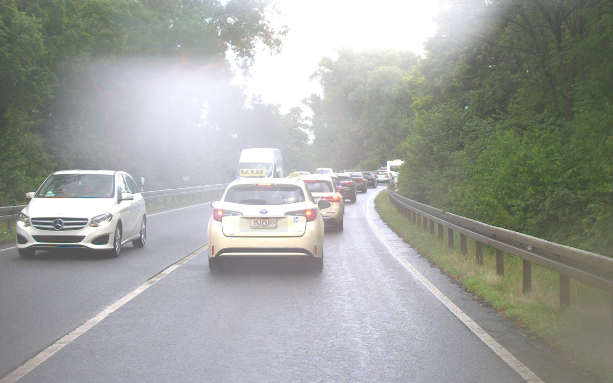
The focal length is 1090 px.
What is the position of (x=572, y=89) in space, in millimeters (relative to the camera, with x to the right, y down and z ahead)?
(7928, -2882, 32391)

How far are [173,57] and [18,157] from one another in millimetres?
27481

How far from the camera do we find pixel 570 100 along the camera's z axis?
34671 millimetres

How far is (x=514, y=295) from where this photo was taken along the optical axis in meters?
13.1

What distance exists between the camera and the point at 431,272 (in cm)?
1656

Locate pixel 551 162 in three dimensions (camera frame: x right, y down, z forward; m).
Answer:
(4.96, -0.51, 21.96)

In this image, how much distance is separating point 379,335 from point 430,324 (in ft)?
2.89

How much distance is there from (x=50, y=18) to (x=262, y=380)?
31014 mm

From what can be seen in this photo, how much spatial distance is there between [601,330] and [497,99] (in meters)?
34.0

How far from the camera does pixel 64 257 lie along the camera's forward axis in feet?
63.4

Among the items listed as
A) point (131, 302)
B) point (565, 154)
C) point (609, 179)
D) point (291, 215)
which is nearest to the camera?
point (131, 302)

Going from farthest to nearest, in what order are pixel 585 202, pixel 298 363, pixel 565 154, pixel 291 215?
1. pixel 565 154
2. pixel 585 202
3. pixel 291 215
4. pixel 298 363

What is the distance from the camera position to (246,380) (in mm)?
8021

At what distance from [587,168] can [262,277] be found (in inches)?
288

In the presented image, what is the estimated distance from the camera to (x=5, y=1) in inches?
1248

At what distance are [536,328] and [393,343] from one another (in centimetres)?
150

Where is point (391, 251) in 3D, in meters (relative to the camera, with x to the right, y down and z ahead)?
(1.68, 1.22, 21.16)

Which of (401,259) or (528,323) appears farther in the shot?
(401,259)

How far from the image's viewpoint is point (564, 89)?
1270 inches

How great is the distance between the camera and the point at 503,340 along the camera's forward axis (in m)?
10.1

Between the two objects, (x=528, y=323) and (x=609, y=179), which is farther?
(x=609, y=179)

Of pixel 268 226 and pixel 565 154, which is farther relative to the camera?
pixel 565 154

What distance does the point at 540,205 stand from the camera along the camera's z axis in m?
20.2
